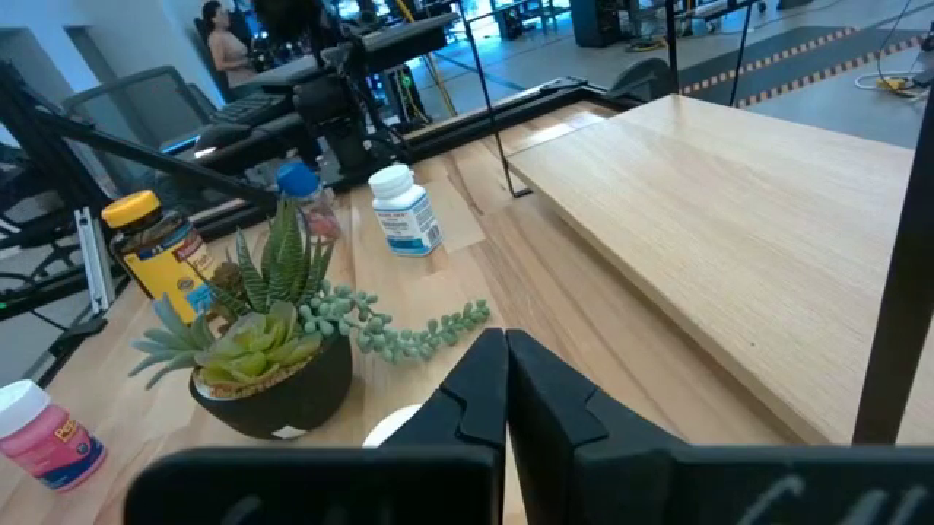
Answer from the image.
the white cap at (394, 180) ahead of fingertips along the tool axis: 0.341 m.
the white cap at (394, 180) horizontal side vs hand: Left.
